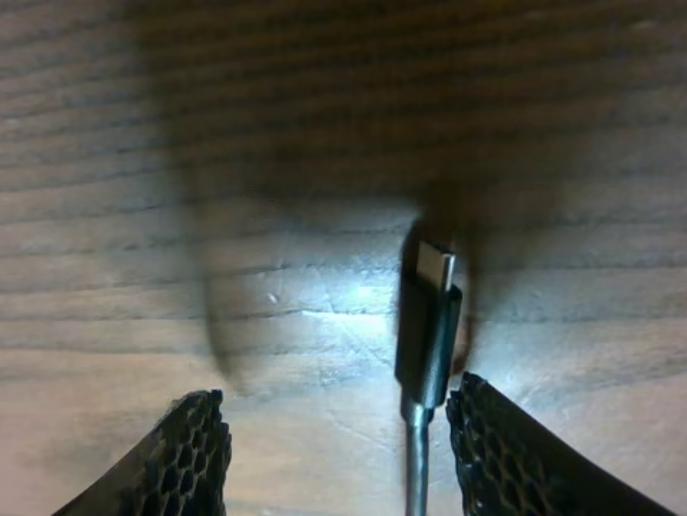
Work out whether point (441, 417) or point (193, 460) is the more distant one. Point (441, 417) is further away.
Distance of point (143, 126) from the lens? I'd estimate 0.071 meters.
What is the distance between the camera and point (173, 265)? Its depth is about 0.087 meters.
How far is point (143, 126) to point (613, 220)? About 0.076 meters, straight-line.
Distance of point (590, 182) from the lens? I'd estimate 0.073 meters.
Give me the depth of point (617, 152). 0.070 meters, roughly.
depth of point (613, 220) Point (613, 220) sits about 0.076 meters away.
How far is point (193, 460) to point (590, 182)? About 0.078 meters apart.
